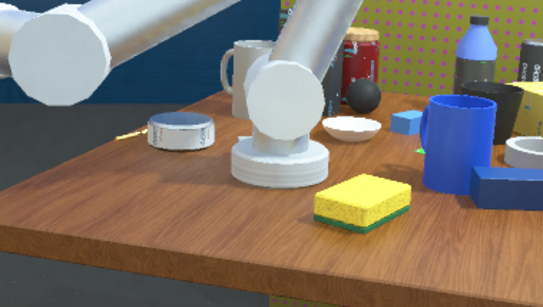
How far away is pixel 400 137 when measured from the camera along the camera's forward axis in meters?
1.152

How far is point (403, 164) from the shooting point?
1.016 metres

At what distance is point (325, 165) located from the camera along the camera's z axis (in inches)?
36.48

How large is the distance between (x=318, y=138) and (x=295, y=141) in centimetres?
22.0

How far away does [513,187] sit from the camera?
84.9 centimetres

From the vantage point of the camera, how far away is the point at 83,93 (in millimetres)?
763

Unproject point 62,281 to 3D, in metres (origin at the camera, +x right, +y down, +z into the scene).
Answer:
(-0.558, 0.343, 2.234)

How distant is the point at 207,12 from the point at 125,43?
8.8 cm

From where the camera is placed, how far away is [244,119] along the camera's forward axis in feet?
4.004

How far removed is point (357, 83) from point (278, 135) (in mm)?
408

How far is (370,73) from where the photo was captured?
1.337 m

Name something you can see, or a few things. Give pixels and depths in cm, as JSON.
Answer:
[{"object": "sponge", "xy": [361, 202], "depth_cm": 77.8}, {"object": "block", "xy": [406, 122], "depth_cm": 116.1}, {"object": "can", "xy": [181, 132], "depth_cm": 102.3}]

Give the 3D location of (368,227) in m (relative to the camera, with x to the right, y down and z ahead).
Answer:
(0.094, 0.072, 0.779)

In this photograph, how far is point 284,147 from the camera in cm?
90.9
